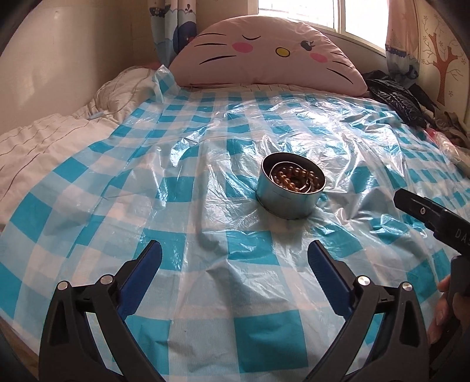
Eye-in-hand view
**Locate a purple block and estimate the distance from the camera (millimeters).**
No purple block in view, so I can't say.

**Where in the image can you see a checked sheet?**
column 182, row 223

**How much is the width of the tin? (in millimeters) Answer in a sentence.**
That'd be about 86 mm.

